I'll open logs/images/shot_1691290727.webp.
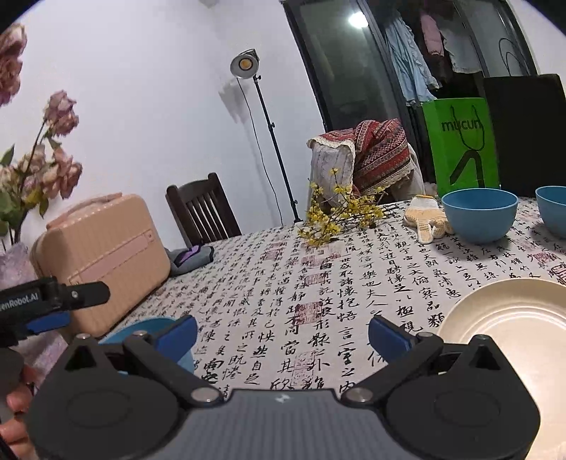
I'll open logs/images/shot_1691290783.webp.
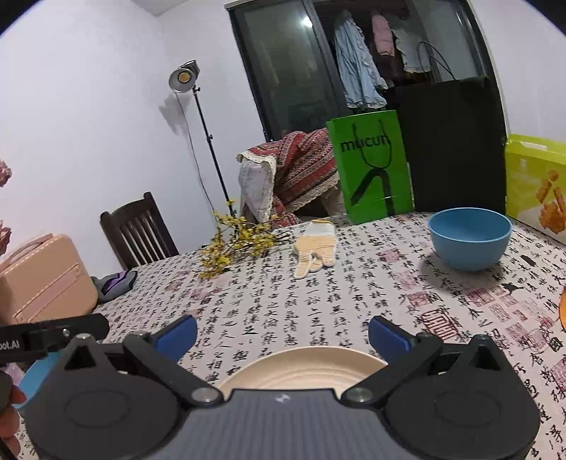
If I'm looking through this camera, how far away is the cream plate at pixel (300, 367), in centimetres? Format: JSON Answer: {"estimate_cm": 25.1}
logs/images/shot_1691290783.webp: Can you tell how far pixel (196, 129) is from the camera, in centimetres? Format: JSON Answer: {"estimate_cm": 166.7}
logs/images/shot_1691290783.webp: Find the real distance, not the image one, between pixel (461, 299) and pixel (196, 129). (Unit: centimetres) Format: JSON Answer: {"estimate_cm": 188.7}
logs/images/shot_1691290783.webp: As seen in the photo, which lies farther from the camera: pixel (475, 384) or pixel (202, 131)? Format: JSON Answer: {"estimate": "pixel (202, 131)"}
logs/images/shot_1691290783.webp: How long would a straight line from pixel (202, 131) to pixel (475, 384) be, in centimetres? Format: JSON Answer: {"estimate_cm": 198.2}
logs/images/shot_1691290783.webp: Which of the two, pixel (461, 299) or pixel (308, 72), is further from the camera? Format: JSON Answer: {"estimate": "pixel (308, 72)"}
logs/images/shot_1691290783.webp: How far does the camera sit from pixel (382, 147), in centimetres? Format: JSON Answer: {"estimate_cm": 57.8}
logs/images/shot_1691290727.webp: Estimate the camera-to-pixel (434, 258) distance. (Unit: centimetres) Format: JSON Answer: {"estimate_cm": 37.6}
